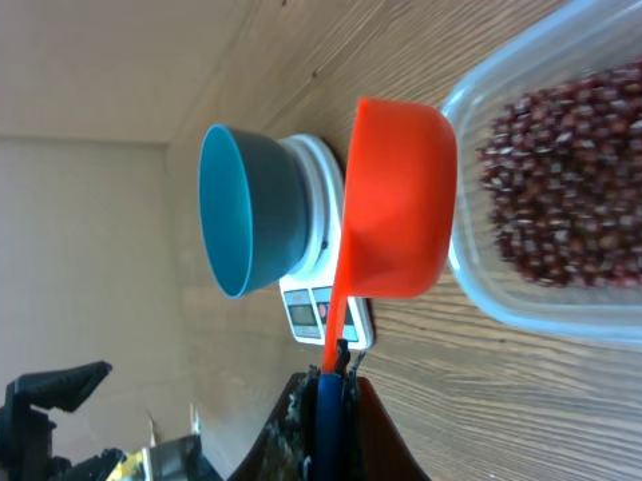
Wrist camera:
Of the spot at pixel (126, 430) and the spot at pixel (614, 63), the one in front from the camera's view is the spot at pixel (614, 63).
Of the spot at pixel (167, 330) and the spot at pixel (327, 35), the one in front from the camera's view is the spot at pixel (327, 35).
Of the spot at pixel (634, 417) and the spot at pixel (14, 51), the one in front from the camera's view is the spot at pixel (634, 417).
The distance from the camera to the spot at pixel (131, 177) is 1140 mm.
